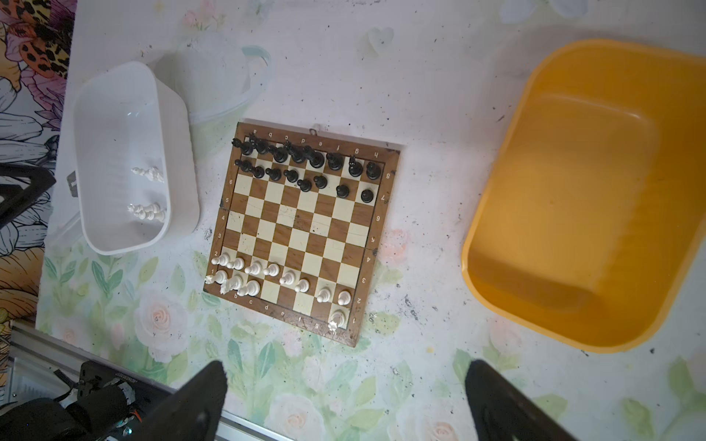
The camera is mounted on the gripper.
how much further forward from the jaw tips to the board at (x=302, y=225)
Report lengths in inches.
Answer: Around 9.5 inches to go.
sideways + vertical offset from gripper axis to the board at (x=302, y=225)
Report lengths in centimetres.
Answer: Move 5.6 centimetres to the left and 5.5 centimetres down.
